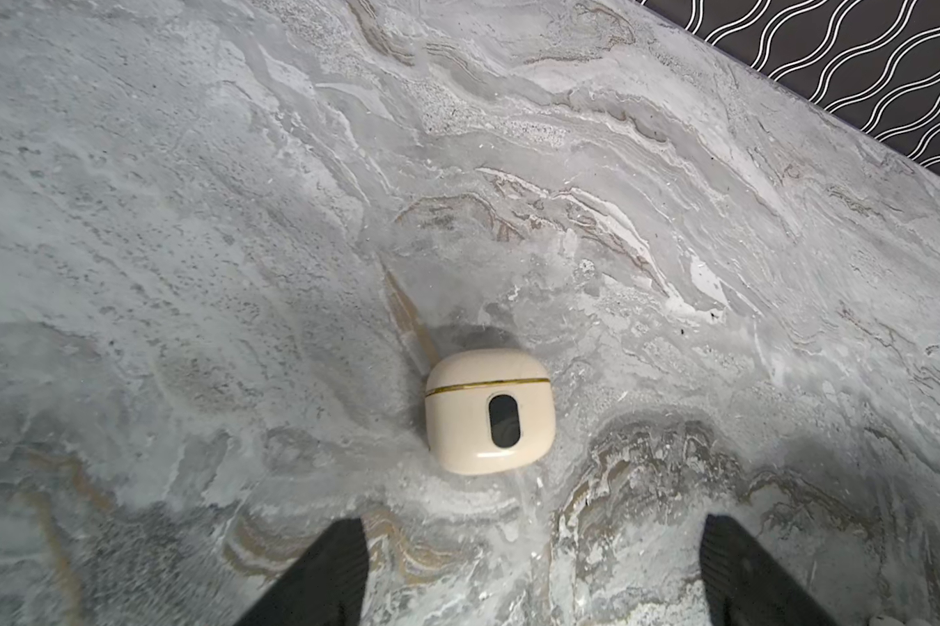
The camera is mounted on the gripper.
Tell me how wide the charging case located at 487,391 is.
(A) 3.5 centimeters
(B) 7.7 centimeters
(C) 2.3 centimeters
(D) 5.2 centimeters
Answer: (D) 5.2 centimeters
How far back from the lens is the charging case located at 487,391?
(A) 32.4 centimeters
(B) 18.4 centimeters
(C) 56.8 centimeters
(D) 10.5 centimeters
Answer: (B) 18.4 centimeters
